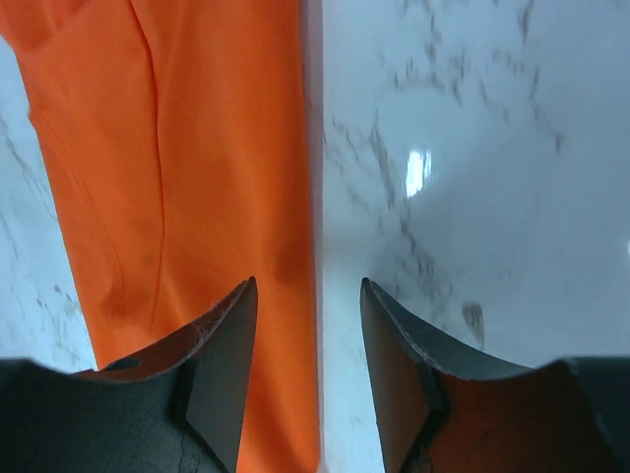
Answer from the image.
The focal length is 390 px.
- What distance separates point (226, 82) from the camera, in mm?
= 149
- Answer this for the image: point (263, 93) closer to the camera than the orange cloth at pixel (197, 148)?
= Yes
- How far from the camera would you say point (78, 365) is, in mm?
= 373
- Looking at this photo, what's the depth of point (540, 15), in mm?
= 97
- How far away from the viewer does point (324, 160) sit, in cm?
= 14.7
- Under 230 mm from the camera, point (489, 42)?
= Yes
